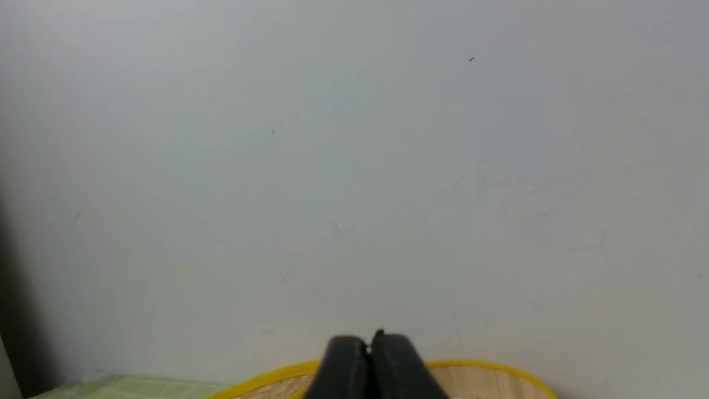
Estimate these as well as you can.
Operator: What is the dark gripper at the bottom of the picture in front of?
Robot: The dark gripper is in front of a round, tan object with a yellow rim.
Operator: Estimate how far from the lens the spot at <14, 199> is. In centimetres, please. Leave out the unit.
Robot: 112.1
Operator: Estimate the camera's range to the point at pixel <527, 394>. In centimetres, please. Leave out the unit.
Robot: 71.0
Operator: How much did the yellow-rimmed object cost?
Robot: The photo can't show what the yellow-rimmed object cost, so I can't tell.
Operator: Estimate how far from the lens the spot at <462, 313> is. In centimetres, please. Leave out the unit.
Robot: 76.6
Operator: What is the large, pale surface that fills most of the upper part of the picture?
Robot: A plain wall
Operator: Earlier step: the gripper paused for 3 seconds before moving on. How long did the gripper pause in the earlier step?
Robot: 3 seconds
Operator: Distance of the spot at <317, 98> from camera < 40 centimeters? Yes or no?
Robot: No.
